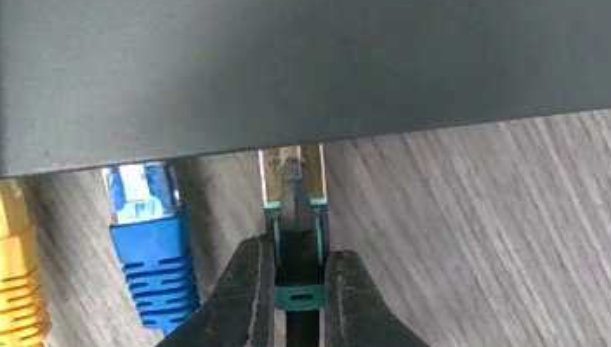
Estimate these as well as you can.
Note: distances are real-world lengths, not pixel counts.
1. Give me the direct distance from point (559, 337) to point (242, 87). Use a full sentence.
The segment joining point (559, 337) and point (242, 87) has a length of 8.9 centimeters.
2. Give me the direct distance from point (150, 184) to point (440, 4). Use a full sentence.
The segment joining point (150, 184) and point (440, 4) has a length of 5.9 centimeters.
3. Give me the direct distance from point (398, 195) to point (443, 65). Use a full sentence.
The segment joining point (398, 195) and point (443, 65) has a length of 3.8 centimeters.
